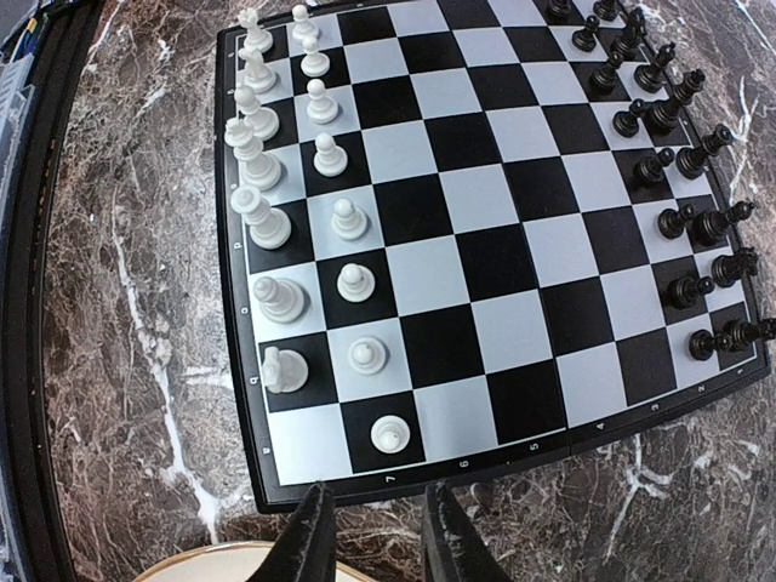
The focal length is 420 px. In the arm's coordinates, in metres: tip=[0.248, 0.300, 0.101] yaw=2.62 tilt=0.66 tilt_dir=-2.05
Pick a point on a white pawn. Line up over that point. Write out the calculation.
White pawn: at (330, 160)
Going straight down, the gripper lands at: (384, 454)
Offset right in the picture ≈ -0.025 m
Offset up in the picture ≈ 0.129 m
Picture right, in the arm's axes = (cos(yaw), sin(yaw)) = (cos(2.62), sin(2.62)) = (-0.867, 0.498)
Picture up, in the arm's axes = (-sin(yaw), cos(yaw)) = (-0.498, -0.867)
Move = offset right × picture right + offset up × picture up = -0.025 × (-0.867, 0.498) + 0.129 × (-0.498, -0.867) = (-0.043, -0.124) m
New position = tip + move = (0.248, 0.300) + (-0.043, -0.124) = (0.205, 0.176) m
Distance to move = √((-0.043)² + (-0.124)²) = 0.131 m
Lined up to begin with (within 0.02 m)? 0.131 ≥ 0.02, so no
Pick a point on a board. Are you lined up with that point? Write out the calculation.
Board: at (521, 261)
Going straight down, the gripper lands at: (384, 454)
Offset right in the picture ≈ 0.062 m
Offset up in the picture ≈ 0.082 m
Picture right, in the arm's axes = (cos(yaw), sin(yaw)) = (cos(2.62), sin(2.62)) = (-0.867, 0.498)
Picture up, in the arm's axes = (-sin(yaw), cos(yaw)) = (-0.498, -0.867)
Move = offset right × picture right + offset up × picture up = 0.062 × (-0.867, 0.498) + 0.082 × (-0.498, -0.867) = (-0.095, -0.040) m
New position = tip + move = (0.248, 0.300) + (-0.095, -0.040) = (0.153, 0.260) m
Distance to move = √((-0.095)² + (-0.040)²) = 0.103 m
Lined up (within 0.02 m)? 0.103 ≥ 0.02, so no
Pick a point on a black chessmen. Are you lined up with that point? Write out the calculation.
Black chessmen: at (650, 75)
Going straight down, the gripper lands at: (384, 454)
Offset right in the picture ≈ 0.160 m
Offset up in the picture ≈ 0.196 m
Picture right, in the arm's axes = (cos(yaw), sin(yaw)) = (cos(2.62), sin(2.62)) = (-0.867, 0.498)
Picture up, in the arm's axes = (-sin(yaw), cos(yaw)) = (-0.498, -0.867)
Move = offset right × picture right + offset up × picture up = 0.160 × (-0.867, 0.498) + 0.196 × (-0.498, -0.867) = (-0.236, -0.090) m
New position = tip + move = (0.248, 0.300) + (-0.236, -0.090) = (0.012, 0.210) m
Distance to move = √((-0.236)² + (-0.090)²) = 0.253 m
Lined up (within 0.02 m)? 0.253 ≥ 0.02, so no
